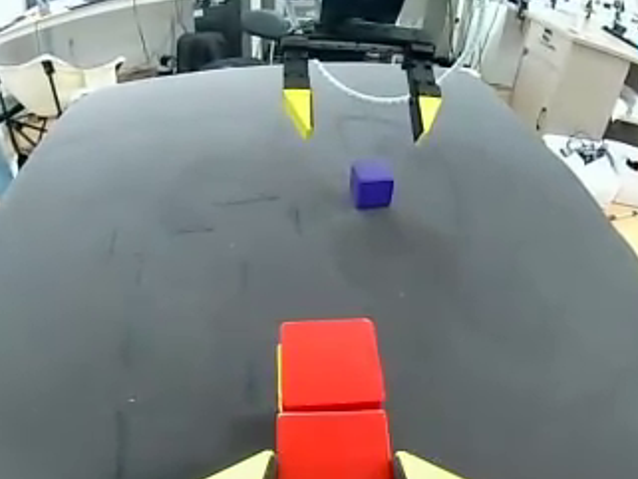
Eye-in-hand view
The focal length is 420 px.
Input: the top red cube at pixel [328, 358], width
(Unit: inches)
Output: 1.2 inches
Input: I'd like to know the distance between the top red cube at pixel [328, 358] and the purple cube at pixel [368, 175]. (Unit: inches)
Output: 9.9 inches
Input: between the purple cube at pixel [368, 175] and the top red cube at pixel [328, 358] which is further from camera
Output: the purple cube
